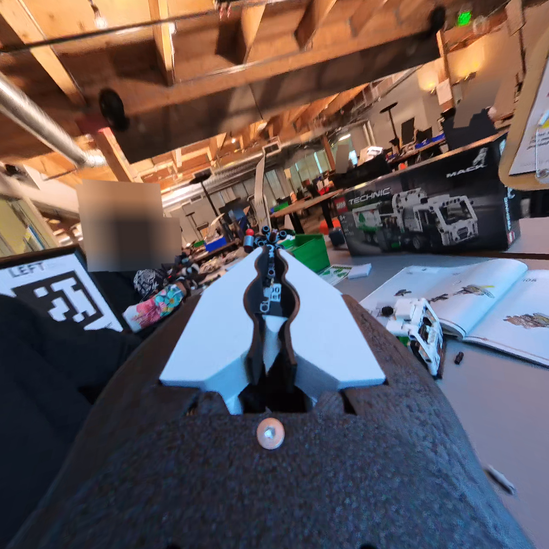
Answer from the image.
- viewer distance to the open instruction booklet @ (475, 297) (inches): 12
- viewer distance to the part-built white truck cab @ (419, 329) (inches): 10
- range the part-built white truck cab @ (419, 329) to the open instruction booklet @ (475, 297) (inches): 5
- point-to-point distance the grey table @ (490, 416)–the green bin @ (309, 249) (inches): 21
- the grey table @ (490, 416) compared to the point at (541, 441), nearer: point at (541, 441)
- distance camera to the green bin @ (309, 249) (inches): 27
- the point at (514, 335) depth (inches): 10
